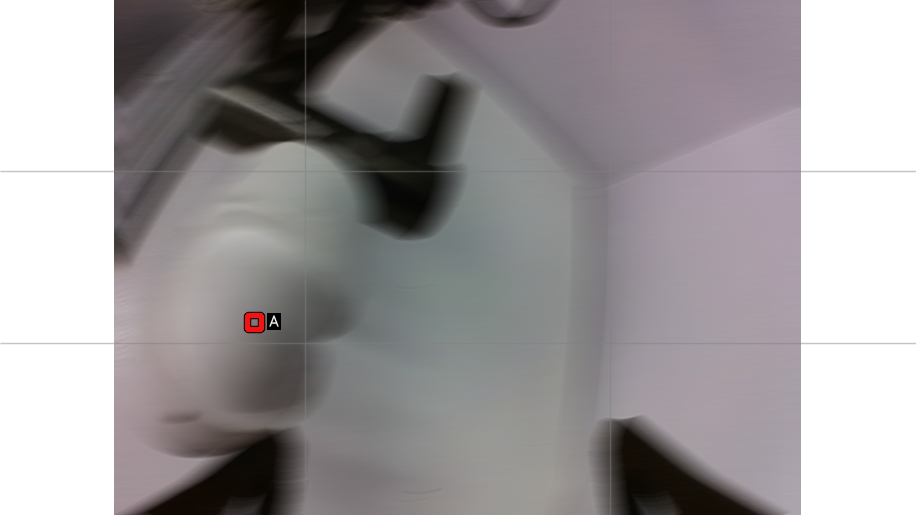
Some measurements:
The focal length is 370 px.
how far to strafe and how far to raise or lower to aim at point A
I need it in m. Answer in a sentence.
Pointing the fingers straight at point A calls for a shift of 0.030 metres to the left and 0.059 metres up.
